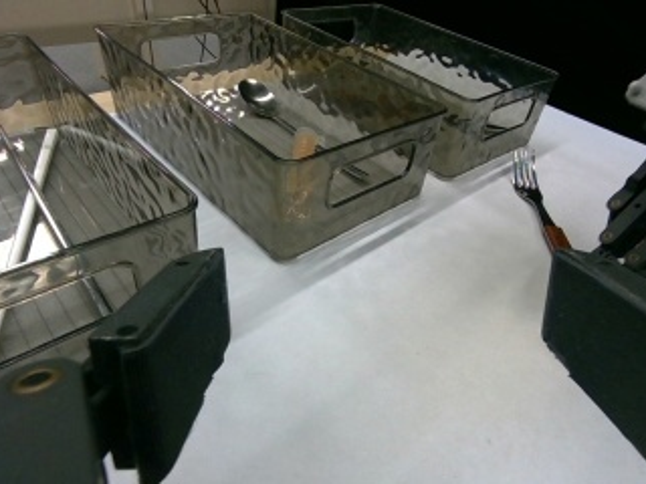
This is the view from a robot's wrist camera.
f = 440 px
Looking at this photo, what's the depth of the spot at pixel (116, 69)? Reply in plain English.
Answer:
I'd estimate 373 millimeters.
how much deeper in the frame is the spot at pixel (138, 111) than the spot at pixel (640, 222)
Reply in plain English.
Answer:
Around 131 millimeters deeper.
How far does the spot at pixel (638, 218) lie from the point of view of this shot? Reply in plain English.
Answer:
Somewhere near 240 millimeters.
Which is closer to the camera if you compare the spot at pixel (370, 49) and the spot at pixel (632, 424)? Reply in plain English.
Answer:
The spot at pixel (632, 424) is in front.
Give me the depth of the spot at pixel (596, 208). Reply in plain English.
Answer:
It's about 376 millimeters away.
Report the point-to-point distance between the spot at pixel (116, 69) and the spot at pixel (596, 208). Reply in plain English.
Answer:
Just about 432 millimeters.
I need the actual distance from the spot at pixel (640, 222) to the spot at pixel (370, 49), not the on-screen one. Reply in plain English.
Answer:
Best guess: 440 millimeters.
